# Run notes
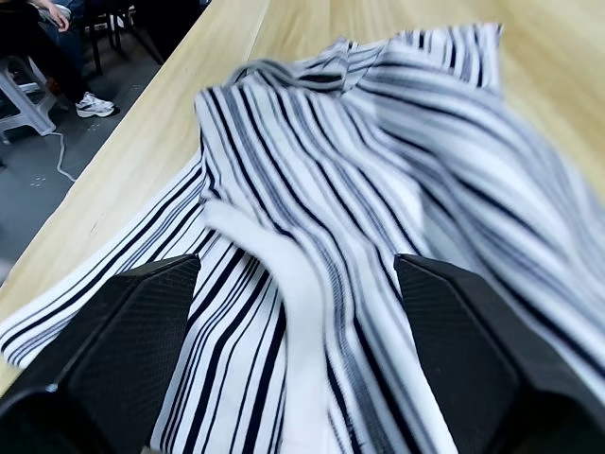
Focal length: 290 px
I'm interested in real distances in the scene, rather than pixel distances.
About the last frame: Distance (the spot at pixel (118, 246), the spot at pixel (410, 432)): 156mm
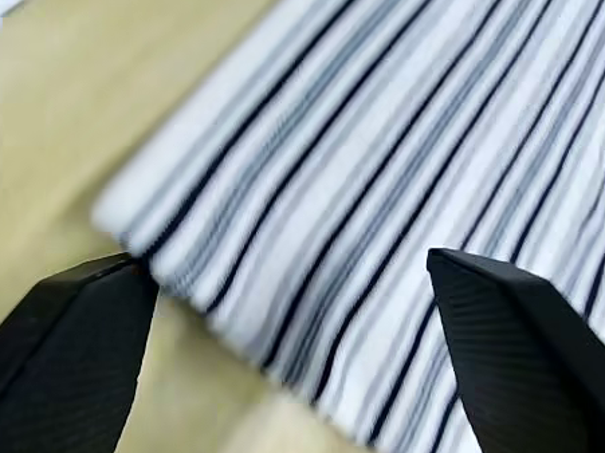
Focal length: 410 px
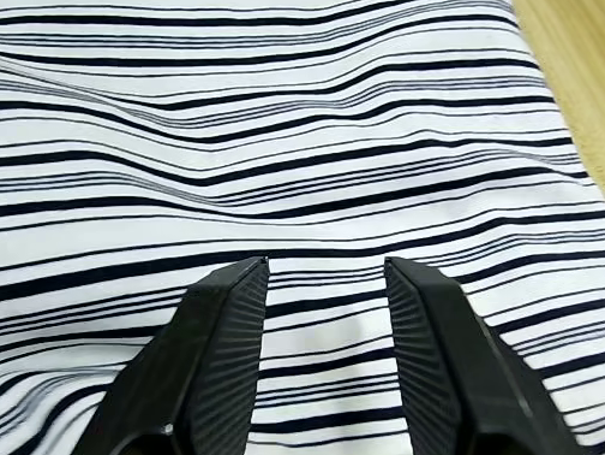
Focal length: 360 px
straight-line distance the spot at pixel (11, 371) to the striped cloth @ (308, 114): 138mm
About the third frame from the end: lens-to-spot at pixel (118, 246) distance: 153mm
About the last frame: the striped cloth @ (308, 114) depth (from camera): 161mm
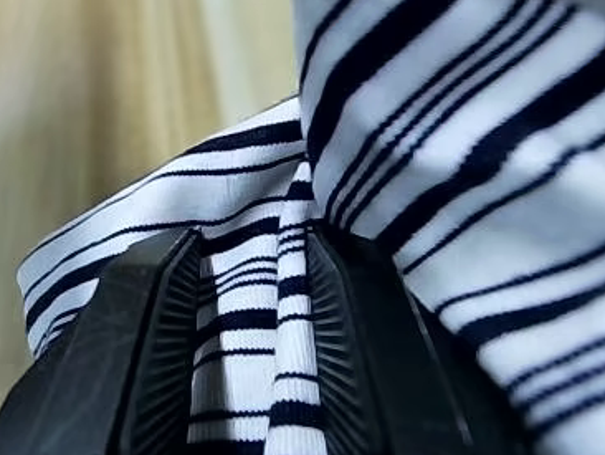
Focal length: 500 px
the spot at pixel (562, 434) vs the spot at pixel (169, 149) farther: the spot at pixel (169, 149)
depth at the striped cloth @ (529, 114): 65mm
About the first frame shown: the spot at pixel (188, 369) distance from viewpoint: 109mm
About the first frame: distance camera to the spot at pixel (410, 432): 88mm
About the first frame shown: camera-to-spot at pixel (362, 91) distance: 190mm
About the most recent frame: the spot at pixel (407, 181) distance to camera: 73mm
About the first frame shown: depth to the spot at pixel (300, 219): 139mm
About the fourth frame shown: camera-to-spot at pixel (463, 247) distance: 68mm
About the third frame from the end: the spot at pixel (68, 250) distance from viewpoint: 98mm
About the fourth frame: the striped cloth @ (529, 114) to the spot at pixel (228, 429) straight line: 67mm
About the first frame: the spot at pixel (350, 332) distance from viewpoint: 109mm
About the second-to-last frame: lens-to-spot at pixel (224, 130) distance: 156mm
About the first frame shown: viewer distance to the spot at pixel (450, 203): 129mm
